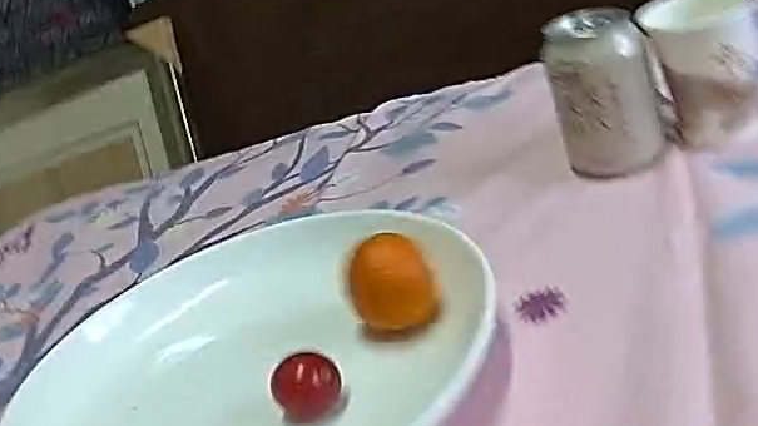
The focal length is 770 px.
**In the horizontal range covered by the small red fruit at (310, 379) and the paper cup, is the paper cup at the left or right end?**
right

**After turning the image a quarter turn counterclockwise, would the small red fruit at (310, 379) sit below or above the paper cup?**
below

